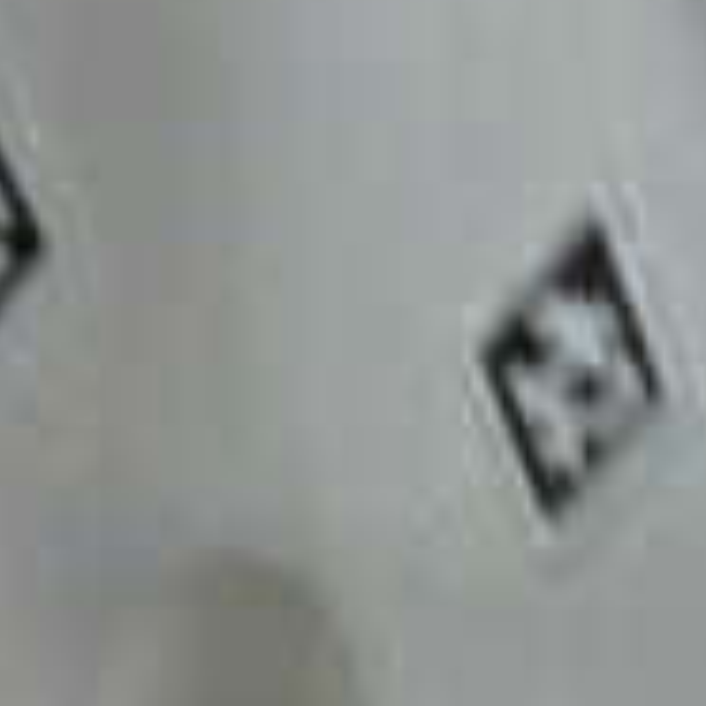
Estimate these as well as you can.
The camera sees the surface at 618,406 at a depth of 6.9 inches.
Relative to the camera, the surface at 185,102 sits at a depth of 6.2 inches.
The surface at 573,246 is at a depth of 6.6 inches.
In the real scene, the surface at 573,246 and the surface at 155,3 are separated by 2.4 inches, point to point.
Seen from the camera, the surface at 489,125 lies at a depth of 6.4 inches.
